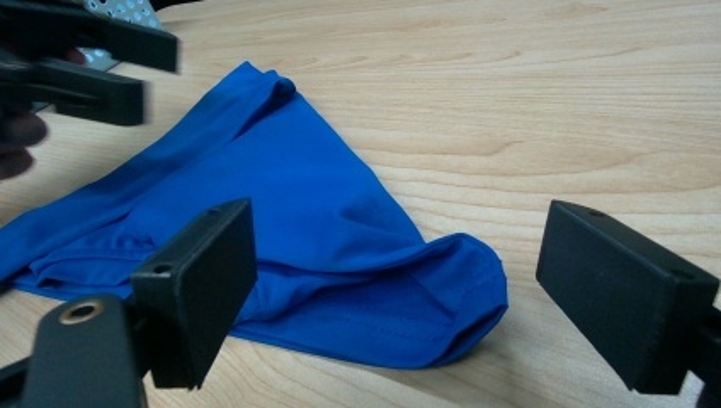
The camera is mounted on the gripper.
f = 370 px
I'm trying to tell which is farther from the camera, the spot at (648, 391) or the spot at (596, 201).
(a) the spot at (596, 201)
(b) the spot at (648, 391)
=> a
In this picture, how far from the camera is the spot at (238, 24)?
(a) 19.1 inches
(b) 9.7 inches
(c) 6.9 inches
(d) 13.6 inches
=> a
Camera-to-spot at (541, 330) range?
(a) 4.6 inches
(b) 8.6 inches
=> a
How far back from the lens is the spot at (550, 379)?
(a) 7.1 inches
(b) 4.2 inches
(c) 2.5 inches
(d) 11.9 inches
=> b
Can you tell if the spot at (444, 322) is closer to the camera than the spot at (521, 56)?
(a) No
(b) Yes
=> b
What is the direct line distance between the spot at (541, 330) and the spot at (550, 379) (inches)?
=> 0.6 inches.
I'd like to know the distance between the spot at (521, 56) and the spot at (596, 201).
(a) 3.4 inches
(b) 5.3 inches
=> b
